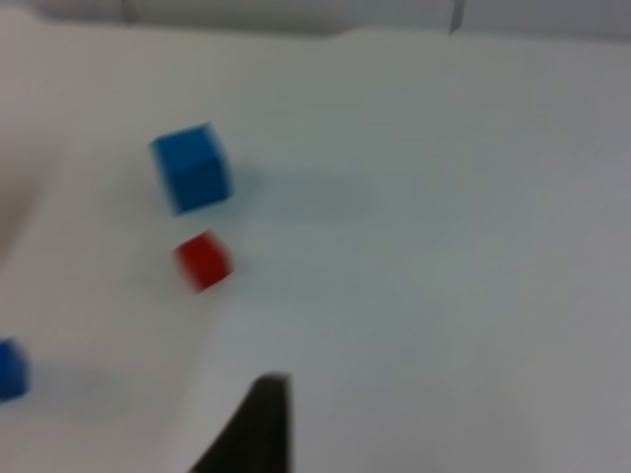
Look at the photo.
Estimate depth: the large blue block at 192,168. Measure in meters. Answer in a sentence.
That's 0.495 metres.
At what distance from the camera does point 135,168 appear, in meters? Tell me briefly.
0.567 metres from the camera.
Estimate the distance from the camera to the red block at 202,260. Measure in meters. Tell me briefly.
0.460 metres from the camera.
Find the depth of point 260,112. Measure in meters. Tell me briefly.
Around 0.621 metres.
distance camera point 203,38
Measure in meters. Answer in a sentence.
That's 0.713 metres.
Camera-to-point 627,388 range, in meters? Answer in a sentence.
Its depth is about 0.416 metres.
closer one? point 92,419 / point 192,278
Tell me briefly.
Point 92,419, I think.
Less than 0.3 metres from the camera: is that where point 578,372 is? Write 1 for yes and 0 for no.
0
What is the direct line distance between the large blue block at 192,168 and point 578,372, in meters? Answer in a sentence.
It's about 0.331 metres.
